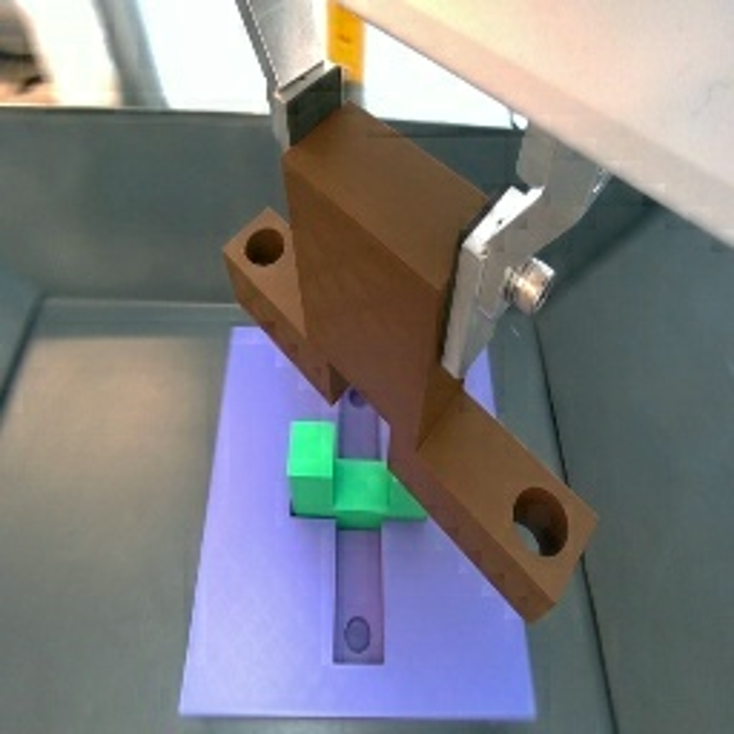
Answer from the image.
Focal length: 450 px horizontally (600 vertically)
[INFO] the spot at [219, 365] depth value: 44 cm
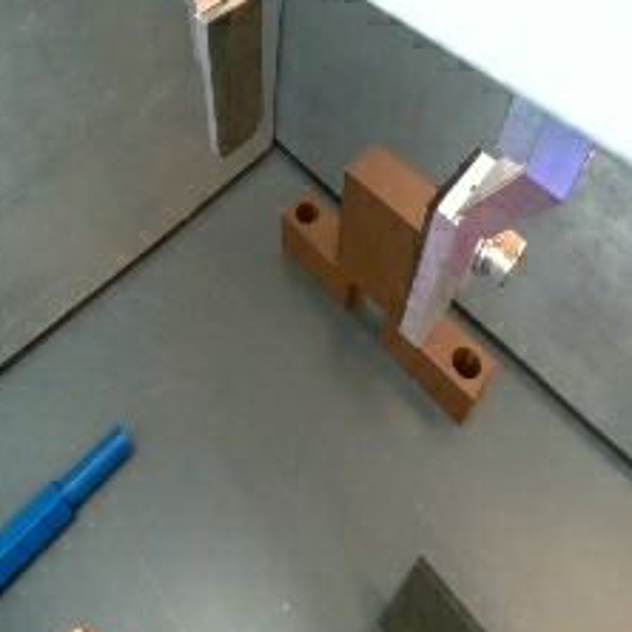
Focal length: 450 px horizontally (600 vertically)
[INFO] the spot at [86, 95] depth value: 33 cm
